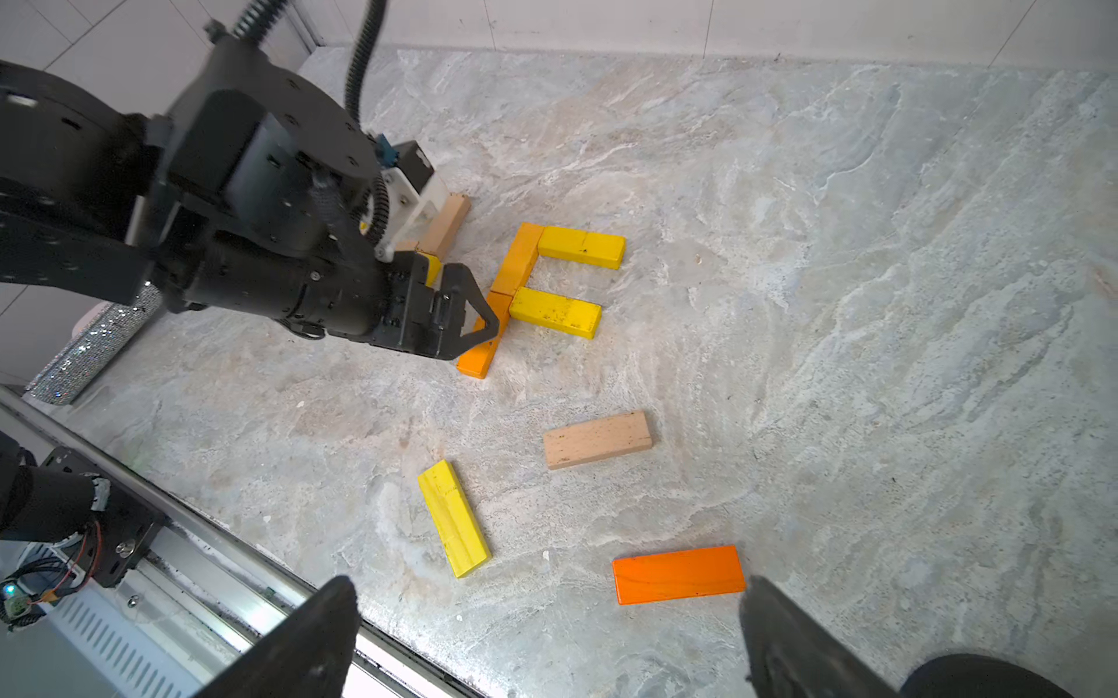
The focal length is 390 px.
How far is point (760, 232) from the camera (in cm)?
39.6
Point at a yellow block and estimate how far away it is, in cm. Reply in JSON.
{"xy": [463, 544], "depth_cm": 32.1}
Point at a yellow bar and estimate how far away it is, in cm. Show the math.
Position in the image: (591, 248)
Edges: (541, 238), (624, 254)
Apparent size = √((624 - 541)² + (254 - 238)²) = 85 px
Real size ≈ 9.2 cm
Depth = focal length × real size / apparent size = 390 × 9.2 / 85 = 42.2 cm
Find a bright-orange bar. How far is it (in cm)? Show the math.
Position in the image: (689, 573)
Edges: (615, 582), (740, 568)
Apparent size = √((740 - 615)² + (582 - 568)²) = 126 px
Real size ≈ 9.0 cm
Depth = focal length × real size / apparent size = 390 × 9.0 / 126 = 27.9 cm
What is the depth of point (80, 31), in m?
0.519
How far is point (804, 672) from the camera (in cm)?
7.0
